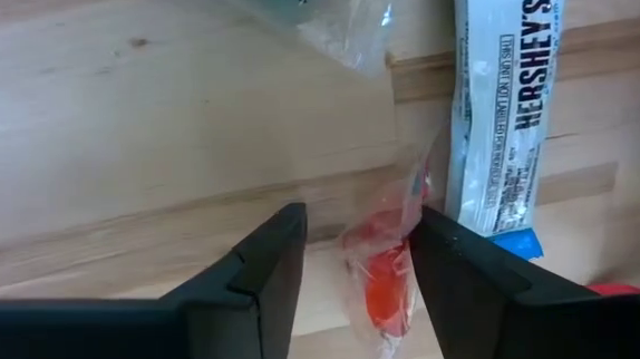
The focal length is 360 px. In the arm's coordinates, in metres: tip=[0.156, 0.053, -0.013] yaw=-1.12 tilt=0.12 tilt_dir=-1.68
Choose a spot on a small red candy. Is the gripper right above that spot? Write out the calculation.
Small red candy: pixel (382, 279)
Going straight down, the gripper lands at: (365, 224)
Error right in the picture ≈ 0.005 m
Error up in the picture ≈ -0.015 m
Picture right, in the arm's axes = (cos(yaw), sin(yaw)) = (cos(-1.12), sin(-1.12)) = (0.436, -0.900)
Picture up, in the arm's axes = (-sin(yaw), cos(yaw)) = (0.900, 0.436)
Move = error right × picture right + error up × picture up = 0.005 × (0.436, -0.900) + (-0.015) × (0.900, 0.436) = (-0.011, -0.011) m
New position = tip + move = (0.156, 0.053) + (-0.011, -0.011) = (0.145, 0.042) m
Distance to move = √((-0.011)² + (-0.011)²) = 0.016 m
Lined up (within 0.02 m)? 0.016 < 0.02, so yes
